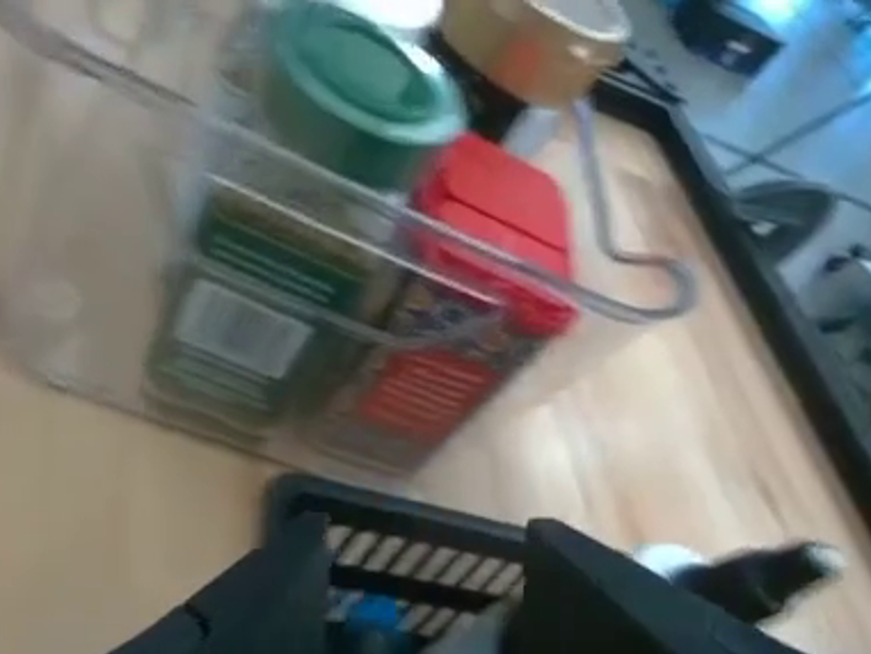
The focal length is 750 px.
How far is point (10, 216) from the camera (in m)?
0.231
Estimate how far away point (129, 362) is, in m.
0.202
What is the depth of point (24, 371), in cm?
20.5
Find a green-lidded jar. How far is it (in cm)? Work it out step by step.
Position in the image: (360, 94)
Edge pixels: (271, 52), (442, 145)
Apparent size = sqrt((442 - 271)^2 + (145 - 52)^2) = 195 px
Real size: about 3.8 cm
Distance from the camera = focal length * real size / apparent size = 750 * 3.8 / 195 = 14.6 cm
